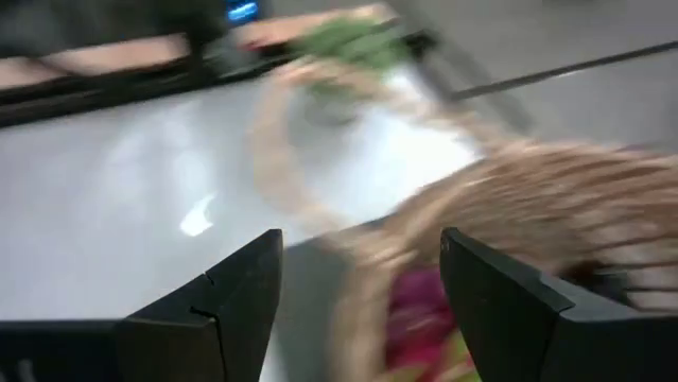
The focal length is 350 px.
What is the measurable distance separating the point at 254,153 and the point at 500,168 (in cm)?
35.4

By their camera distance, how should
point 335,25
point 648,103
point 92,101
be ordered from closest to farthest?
point 335,25 < point 92,101 < point 648,103

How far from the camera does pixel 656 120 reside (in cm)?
189.6

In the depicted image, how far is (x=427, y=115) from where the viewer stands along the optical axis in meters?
0.569

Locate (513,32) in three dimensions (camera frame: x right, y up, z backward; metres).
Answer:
(1.186, 1.081, -2.352)

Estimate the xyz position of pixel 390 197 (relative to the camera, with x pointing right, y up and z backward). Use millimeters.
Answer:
(69, -9, -463)

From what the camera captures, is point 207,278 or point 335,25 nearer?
point 207,278

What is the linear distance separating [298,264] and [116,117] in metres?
0.373

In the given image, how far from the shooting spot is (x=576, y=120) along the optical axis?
1860 millimetres

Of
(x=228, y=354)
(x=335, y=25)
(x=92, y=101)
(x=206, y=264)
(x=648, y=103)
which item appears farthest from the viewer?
(x=648, y=103)

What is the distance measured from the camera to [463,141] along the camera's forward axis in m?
0.536

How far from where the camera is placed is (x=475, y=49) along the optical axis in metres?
2.193

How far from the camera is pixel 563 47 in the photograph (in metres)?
2.289

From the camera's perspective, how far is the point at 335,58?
44.9cm

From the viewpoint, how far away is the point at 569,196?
247 mm

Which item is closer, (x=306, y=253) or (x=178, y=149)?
(x=306, y=253)

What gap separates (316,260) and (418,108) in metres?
0.318

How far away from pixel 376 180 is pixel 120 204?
329mm

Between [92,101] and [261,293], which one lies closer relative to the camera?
[261,293]

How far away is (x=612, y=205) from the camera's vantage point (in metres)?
0.242

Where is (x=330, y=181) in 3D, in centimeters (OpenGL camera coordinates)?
(-1.2, 1.2, -47.2)

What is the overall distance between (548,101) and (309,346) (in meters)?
2.102

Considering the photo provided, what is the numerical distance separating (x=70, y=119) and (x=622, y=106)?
2495mm
